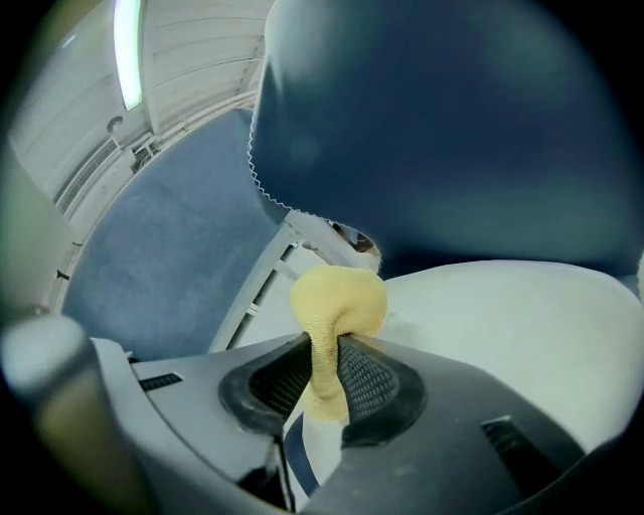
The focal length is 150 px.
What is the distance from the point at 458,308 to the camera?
0.426ft

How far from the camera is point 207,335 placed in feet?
0.486

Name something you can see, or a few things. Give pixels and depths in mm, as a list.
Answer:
- yellow cloth (338, 303): 106 mm

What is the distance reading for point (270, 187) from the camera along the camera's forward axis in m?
0.176

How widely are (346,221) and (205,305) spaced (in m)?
0.206

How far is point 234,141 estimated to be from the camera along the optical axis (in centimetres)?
16.8

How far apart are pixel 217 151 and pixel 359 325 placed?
0.880 feet

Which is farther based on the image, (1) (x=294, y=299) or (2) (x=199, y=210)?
(2) (x=199, y=210)

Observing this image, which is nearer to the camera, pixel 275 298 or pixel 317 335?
pixel 317 335

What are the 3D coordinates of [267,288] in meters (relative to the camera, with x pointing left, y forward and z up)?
(0.788, 1.988, -0.407)

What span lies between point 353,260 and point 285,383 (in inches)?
11.72

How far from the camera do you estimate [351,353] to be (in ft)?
0.282

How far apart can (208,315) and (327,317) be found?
15.4cm

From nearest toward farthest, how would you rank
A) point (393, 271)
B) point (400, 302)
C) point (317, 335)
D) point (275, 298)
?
point (317, 335)
point (400, 302)
point (393, 271)
point (275, 298)

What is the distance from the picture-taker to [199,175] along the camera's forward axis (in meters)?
0.146

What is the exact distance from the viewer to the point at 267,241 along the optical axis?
20.0cm

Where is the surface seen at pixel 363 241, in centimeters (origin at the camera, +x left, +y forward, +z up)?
(-9.8, 37.0, 4.2)

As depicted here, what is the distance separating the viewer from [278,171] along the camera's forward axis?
0.533 ft
